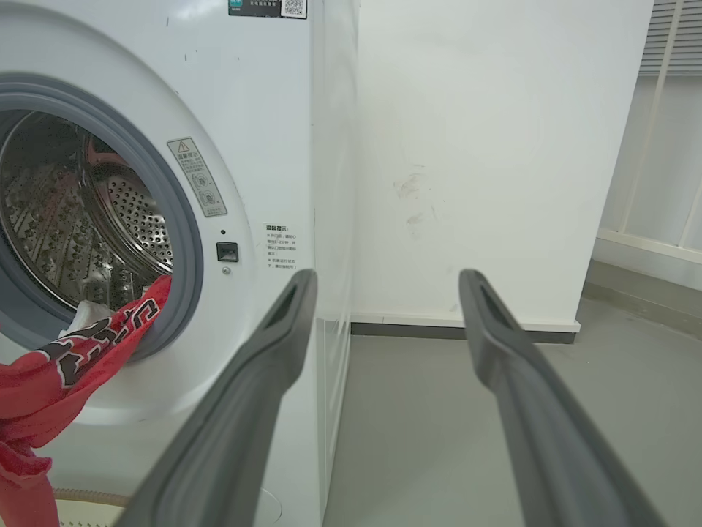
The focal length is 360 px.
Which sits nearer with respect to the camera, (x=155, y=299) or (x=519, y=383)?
(x=519, y=383)

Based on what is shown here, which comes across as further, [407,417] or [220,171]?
[407,417]

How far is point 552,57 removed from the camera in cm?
80.4

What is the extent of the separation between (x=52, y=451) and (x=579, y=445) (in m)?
0.702

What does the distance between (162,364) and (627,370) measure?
3.714ft

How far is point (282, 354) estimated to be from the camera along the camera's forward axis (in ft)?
0.281

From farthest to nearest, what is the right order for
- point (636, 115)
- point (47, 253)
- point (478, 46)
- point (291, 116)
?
point (636, 115) > point (478, 46) > point (47, 253) > point (291, 116)

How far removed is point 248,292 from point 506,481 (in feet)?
1.927

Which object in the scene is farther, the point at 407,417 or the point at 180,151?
the point at 407,417

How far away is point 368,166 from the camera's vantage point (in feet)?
3.113

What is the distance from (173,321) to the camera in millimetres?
449

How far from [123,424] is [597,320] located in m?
1.360

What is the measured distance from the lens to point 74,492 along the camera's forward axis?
0.501 metres

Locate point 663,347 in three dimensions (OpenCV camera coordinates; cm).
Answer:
(97.7, 26.4, 103.0)

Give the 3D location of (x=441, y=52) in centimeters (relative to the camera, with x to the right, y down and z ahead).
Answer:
(21.4, -50.2, 83.1)

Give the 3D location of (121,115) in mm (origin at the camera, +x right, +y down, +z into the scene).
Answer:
(-223, -145, 365)

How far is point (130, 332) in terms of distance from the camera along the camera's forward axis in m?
0.440

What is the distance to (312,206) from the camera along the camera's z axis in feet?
1.189

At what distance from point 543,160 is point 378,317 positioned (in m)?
0.633

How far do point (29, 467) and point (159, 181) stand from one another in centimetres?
27.9

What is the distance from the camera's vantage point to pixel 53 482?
56.3 centimetres

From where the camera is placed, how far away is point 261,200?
1.190 feet

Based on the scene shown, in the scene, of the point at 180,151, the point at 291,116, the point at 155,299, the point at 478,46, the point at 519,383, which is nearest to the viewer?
the point at 519,383
